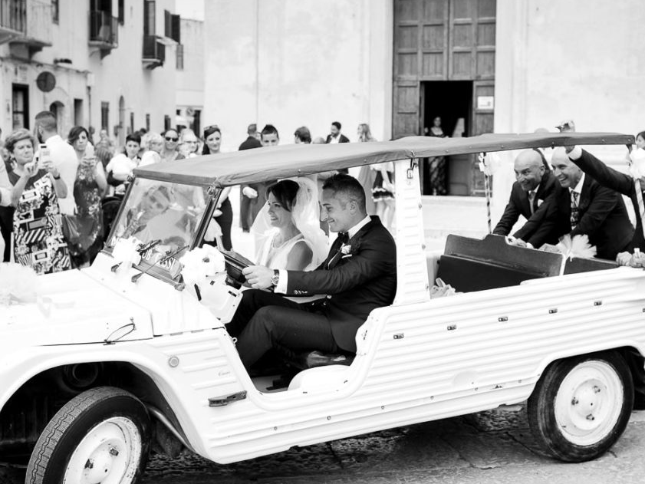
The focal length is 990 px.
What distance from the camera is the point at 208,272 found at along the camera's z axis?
4.48 m

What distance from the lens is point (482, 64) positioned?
16.6 meters

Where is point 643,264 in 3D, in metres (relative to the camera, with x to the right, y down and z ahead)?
(1.88, 0.13, 5.74)

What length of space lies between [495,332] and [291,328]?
42.1 inches

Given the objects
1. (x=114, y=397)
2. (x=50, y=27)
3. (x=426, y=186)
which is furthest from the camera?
(x=50, y=27)

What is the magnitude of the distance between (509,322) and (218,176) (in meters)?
1.75

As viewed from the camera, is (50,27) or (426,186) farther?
(50,27)

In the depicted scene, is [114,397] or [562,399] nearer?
[114,397]

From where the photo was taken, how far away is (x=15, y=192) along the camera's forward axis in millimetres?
7334

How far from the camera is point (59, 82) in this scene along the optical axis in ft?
95.9

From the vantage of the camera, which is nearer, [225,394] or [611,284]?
[225,394]

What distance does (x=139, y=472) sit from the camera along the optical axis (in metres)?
4.51

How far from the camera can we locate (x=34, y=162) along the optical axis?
7.12m

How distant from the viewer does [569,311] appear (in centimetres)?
536

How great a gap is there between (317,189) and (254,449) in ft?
6.20

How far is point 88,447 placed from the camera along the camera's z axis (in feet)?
14.1

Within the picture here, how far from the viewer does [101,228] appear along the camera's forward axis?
382 inches

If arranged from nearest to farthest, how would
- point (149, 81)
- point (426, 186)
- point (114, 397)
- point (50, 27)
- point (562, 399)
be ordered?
point (114, 397) → point (562, 399) → point (426, 186) → point (50, 27) → point (149, 81)

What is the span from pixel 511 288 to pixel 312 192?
142 centimetres

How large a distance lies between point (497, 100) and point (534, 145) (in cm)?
1125

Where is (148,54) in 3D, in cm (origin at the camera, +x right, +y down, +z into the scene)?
(-654, -707, 3726)

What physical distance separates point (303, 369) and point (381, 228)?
85 centimetres

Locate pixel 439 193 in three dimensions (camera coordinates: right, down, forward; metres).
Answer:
(2.01, -0.84, 17.06)
